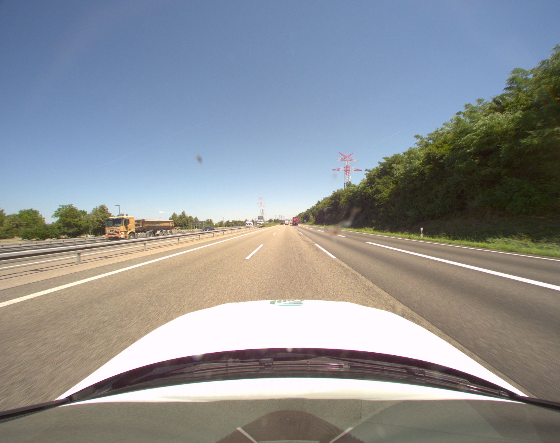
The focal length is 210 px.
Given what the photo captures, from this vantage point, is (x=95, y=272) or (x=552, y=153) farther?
(x=552, y=153)

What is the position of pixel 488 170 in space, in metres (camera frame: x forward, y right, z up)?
(15.06, 14.71, 3.49)

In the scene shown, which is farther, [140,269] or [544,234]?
[544,234]

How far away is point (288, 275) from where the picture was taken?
6240 mm

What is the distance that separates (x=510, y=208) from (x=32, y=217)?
121 meters

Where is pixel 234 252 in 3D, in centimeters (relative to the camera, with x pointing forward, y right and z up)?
(1142, -268, -171)

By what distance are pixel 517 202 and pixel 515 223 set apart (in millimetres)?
1358

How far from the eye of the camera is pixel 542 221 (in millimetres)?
12084

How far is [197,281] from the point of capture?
5.71 meters

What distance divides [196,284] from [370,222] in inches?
1364

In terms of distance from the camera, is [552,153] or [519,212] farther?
[519,212]

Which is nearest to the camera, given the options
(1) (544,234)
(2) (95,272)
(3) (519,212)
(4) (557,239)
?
(2) (95,272)

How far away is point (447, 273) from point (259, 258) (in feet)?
21.8

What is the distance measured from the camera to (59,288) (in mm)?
5282

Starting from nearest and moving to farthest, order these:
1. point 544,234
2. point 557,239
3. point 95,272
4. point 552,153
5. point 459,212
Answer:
point 95,272
point 557,239
point 544,234
point 552,153
point 459,212

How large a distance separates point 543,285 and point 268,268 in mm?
6928

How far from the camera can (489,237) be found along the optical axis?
13.4m

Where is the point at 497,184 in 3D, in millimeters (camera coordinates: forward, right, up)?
(14514, 14810, 2430)

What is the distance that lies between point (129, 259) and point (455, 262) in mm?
13445

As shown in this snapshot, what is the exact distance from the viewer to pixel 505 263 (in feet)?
23.3

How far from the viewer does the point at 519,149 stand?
13.2m

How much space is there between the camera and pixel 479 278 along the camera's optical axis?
17.6 feet

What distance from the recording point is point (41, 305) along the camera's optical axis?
4.16 m
